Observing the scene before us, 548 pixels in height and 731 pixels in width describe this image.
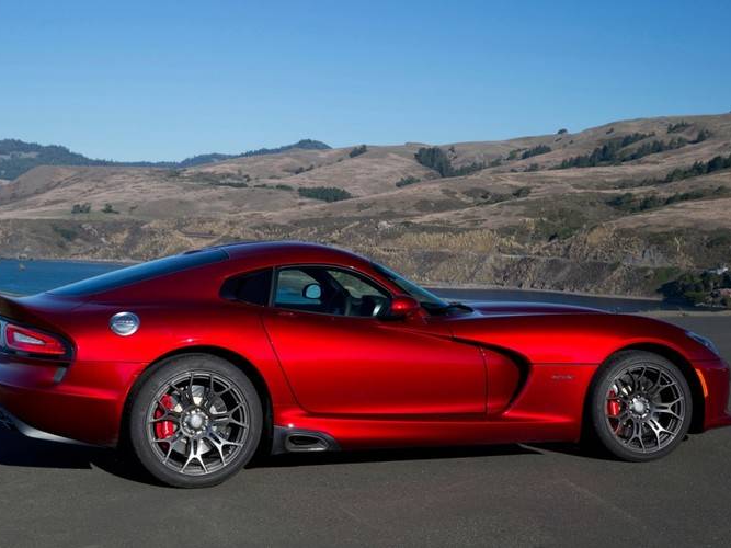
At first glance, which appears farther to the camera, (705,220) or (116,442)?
(705,220)

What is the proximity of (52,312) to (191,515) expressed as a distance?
144cm

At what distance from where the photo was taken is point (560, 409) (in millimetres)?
5888

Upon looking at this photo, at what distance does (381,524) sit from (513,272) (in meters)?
55.4

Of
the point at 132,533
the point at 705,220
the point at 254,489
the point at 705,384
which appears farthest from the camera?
the point at 705,220

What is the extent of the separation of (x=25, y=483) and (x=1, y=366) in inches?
26.1

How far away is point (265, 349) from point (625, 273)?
53.3 meters

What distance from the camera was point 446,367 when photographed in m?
5.68

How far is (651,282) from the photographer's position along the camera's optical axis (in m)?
54.3

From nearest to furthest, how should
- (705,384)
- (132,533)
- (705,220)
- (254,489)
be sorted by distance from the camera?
(132,533) < (254,489) < (705,384) < (705,220)

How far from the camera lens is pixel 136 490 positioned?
203 inches

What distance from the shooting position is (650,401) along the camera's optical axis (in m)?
6.08

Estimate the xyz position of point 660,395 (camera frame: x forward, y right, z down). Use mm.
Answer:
(6156, 1860, 764)

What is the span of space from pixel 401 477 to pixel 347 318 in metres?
0.96

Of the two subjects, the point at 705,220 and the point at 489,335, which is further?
the point at 705,220

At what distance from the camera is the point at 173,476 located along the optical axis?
5.17 m

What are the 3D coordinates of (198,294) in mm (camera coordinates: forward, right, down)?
(5526, -950, 116)

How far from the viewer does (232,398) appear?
5330 millimetres

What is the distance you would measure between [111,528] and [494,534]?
1779mm

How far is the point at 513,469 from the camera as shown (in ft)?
19.0

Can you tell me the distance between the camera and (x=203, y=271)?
565 centimetres

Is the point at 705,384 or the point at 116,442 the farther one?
the point at 705,384

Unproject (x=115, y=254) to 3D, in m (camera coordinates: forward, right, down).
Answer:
(71.87, -18.55, -1.42)
